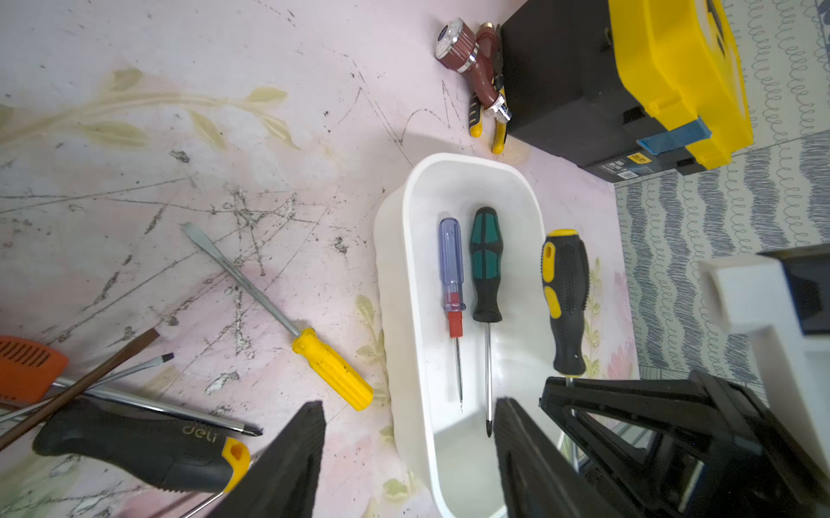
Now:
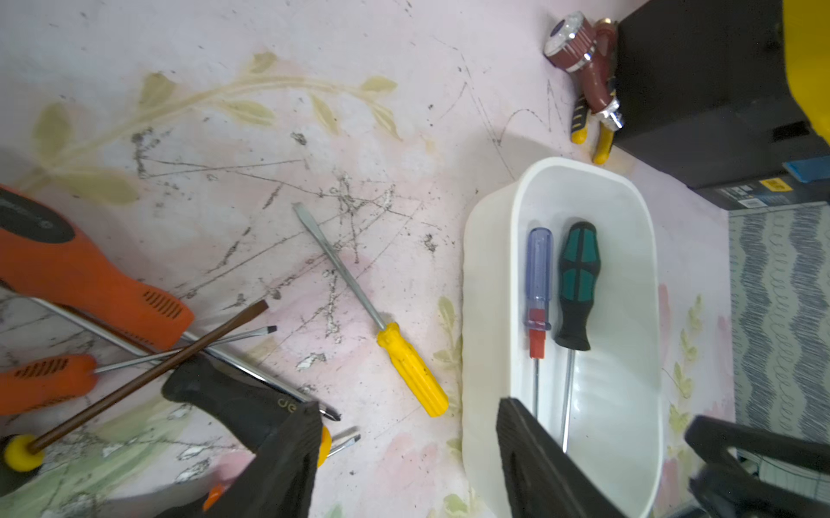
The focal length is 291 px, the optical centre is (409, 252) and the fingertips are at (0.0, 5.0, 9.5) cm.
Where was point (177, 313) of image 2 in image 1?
[44, 360]
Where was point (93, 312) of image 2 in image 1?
out of view
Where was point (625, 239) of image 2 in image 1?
[520, 219]
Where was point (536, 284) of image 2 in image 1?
[449, 270]
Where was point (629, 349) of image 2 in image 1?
[537, 315]
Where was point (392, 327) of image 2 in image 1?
[307, 332]
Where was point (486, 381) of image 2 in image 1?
[402, 366]
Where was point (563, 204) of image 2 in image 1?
[465, 193]
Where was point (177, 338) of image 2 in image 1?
[49, 387]
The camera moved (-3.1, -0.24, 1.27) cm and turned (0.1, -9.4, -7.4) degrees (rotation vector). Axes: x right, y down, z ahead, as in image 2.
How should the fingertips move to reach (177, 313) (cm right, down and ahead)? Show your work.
Same point in image 1: (44, 360)
Lens distortion: small
With the camera's turn undone = (44, 360) rotated by (-0.1, 9.4, 7.4) degrees = (138, 306)
Shift in x = 138 - 177 = -39 px
Pixels from centre = 138 - 409 = -271 px
Depth = (focal length * move right - pixels from centre * move ahead) / shift = (291 * (-3.1) - (-271) * 1.27) / (-39) = (-902.1 - (-344.17)) / (-39) = -557.93 / (-39) = 14.3 cm
Right of the camera ~ -11.4 cm
Down from the camera ~ 2.8 cm
From the fingertips = (right, down, depth) - fingertips = (-11.4, 2.8, 14.3) - (0.0, 5.0, 9.5) = (-11.4, -2.2, 4.8) cm
Would the fingertips close on that exact spot? no
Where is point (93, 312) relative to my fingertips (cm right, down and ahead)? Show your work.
Same point in image 1: out of view, so can't triangulate
Depth by eye ~ 12.5 cm
Right of the camera ~ -13.6 cm
Down from the camera ~ 2.4 cm
From the fingertips = (right, down, depth) - fingertips = (-13.6, 2.4, 12.5) - (0.0, 5.0, 9.5) = (-13.6, -2.6, 3.0) cm
Would the fingertips close on that exact spot? no
